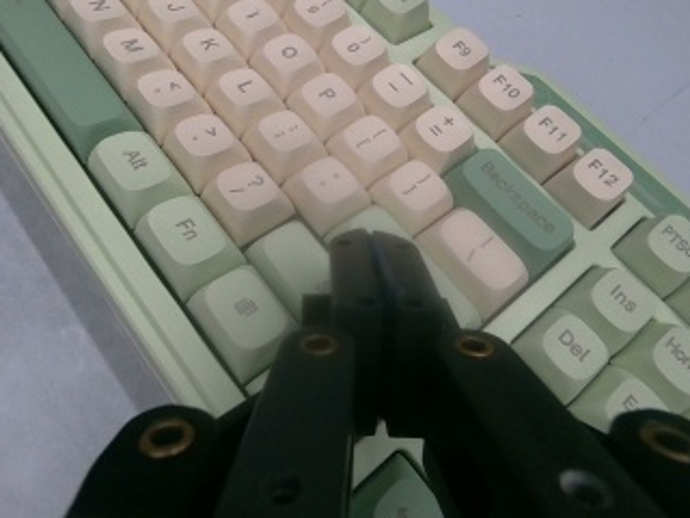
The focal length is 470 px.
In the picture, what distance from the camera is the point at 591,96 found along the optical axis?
8.63 inches

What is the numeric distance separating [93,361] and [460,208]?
4.04 inches

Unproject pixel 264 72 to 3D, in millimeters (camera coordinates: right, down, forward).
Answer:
(-24, -56, 139)

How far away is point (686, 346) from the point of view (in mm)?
116

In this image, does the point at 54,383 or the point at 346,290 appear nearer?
the point at 346,290

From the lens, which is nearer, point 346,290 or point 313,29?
point 346,290

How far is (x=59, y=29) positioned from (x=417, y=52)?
0.108m

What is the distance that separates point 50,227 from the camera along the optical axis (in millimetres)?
129

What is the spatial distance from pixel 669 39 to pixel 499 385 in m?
0.285

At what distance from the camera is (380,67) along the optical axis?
0.467 ft

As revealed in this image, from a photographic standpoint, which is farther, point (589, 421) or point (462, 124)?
point (462, 124)

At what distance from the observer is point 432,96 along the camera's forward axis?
14.6 centimetres

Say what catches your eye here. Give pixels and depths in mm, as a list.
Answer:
- Backspace key (507, 212): 125 mm

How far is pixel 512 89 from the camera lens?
142 millimetres

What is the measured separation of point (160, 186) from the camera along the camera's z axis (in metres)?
0.111

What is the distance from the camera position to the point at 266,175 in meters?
0.118

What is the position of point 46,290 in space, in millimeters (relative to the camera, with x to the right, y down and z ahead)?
(-79, 8, 121)
